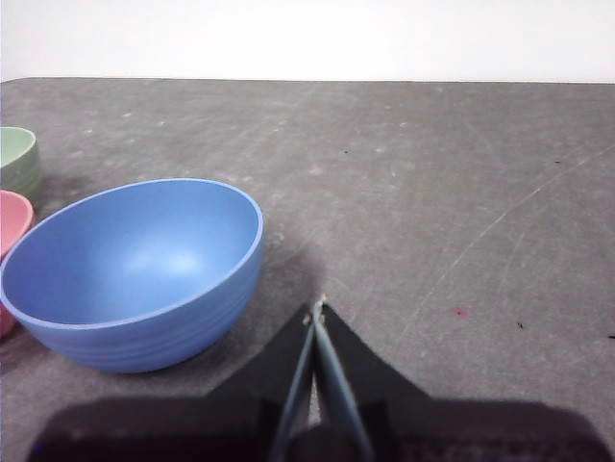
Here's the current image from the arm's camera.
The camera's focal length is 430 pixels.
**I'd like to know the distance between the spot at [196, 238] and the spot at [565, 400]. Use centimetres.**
Around 26 centimetres.

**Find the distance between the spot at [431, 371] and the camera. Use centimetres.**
Roughly 25 centimetres from the viewpoint.

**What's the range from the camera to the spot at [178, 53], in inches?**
Roughly 32 inches from the viewpoint.

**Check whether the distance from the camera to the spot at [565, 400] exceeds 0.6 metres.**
No

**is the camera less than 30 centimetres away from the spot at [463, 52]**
No

